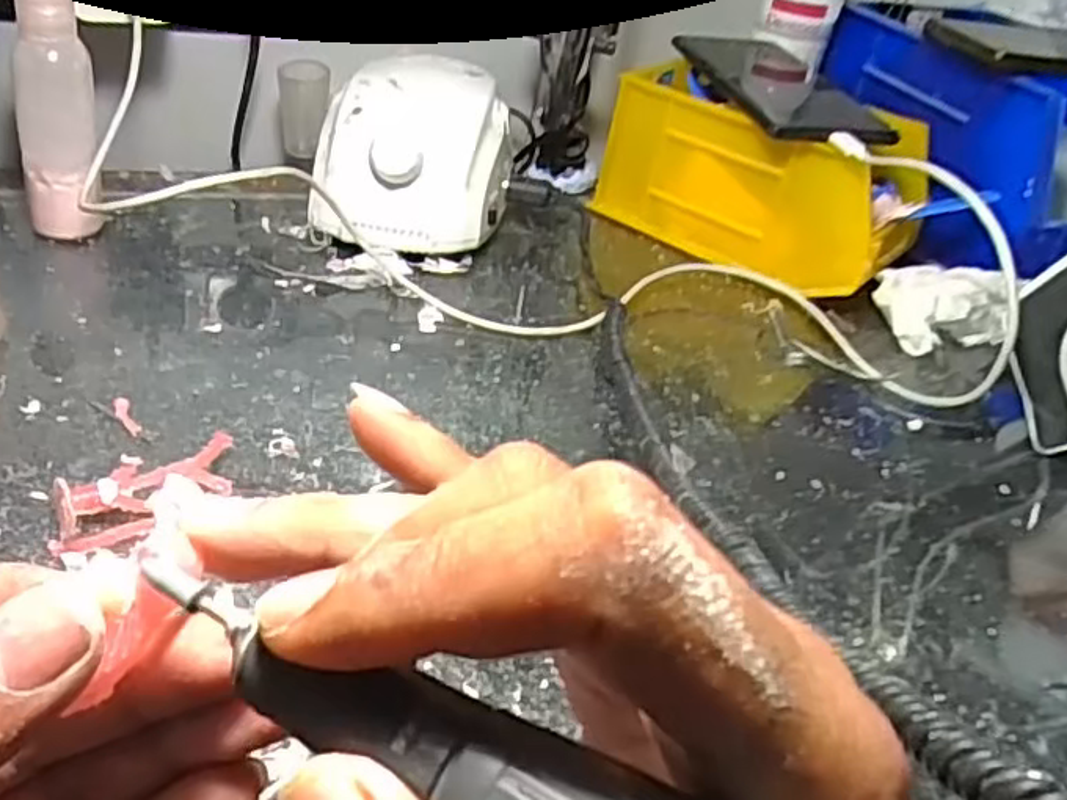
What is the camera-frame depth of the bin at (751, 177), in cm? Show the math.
Opposite edges: (612, 112), (909, 247)
Real size parallel to the image plane ≈ 19.6 cm
Size in pixels = sqrt((909 - 612)^2 + (247 - 112)^2) = 326 px
Focal length ≈ 930 px
Depth = focal length * real size / size in pixels = 930 * 19.6 / 326 = 55.9 cm
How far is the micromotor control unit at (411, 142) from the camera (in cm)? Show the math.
Opposite edges: (315, 154), (512, 154)
Real size parallel to the image plane ≈ 11.4 cm
Size in pixels = 512 - 315 = 197 px
Depth = focal length * real size / size in pixels = 930 * 11.4 / 197 = 53.8 cm
